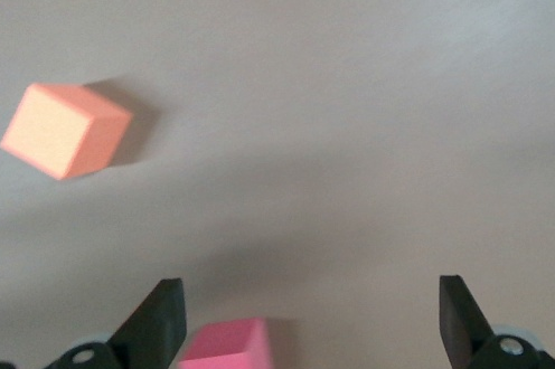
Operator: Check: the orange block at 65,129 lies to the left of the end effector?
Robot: Yes.
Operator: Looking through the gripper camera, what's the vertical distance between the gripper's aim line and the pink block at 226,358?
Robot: Down 16.0 cm.
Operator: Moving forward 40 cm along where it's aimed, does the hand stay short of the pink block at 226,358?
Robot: No.
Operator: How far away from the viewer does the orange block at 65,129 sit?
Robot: About 35.7 cm.
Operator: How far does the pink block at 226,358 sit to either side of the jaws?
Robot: Left 8.5 cm.
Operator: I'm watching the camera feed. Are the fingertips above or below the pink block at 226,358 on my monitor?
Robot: Above.
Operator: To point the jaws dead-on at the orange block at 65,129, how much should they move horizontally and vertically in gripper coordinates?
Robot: Left 21.8 cm, up 3.4 cm.
